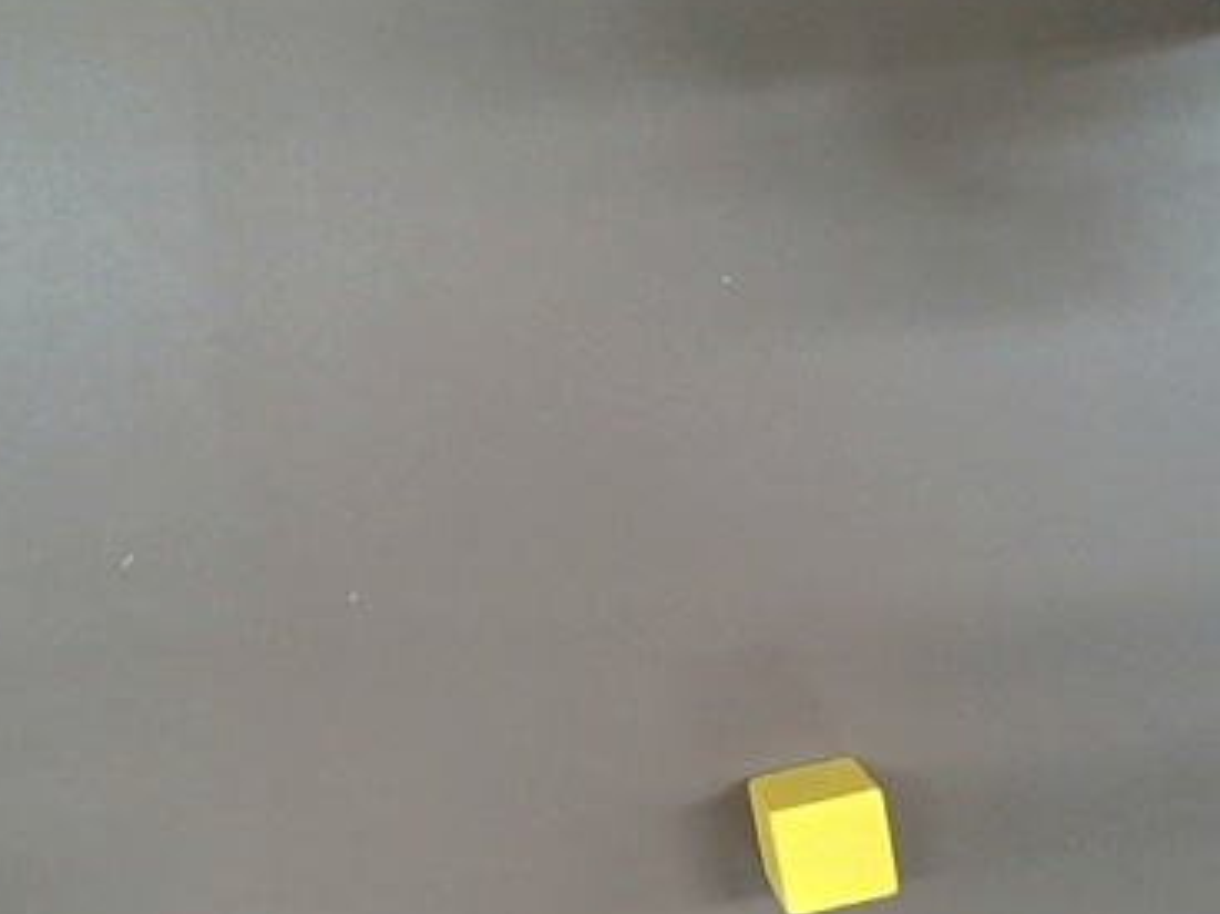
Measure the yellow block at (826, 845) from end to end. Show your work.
Actual size ≈ 6.3 cm
Endpoints: (811, 767), (839, 907)
Size in the image = √((839 − 811)² + (907 − 767)²) = 143 px
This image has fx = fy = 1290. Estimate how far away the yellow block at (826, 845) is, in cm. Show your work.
Depth = focal length × actual size / size in the image = 1290 × 6.3 / 143 = 56.8 cm
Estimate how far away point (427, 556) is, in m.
0.565
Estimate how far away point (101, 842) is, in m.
0.589
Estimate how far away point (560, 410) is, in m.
0.553
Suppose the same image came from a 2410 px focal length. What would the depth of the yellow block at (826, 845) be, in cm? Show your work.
Depth = focal length × actual size / size in the image = 2410 × 6.3 / 143 = 106.2 cm
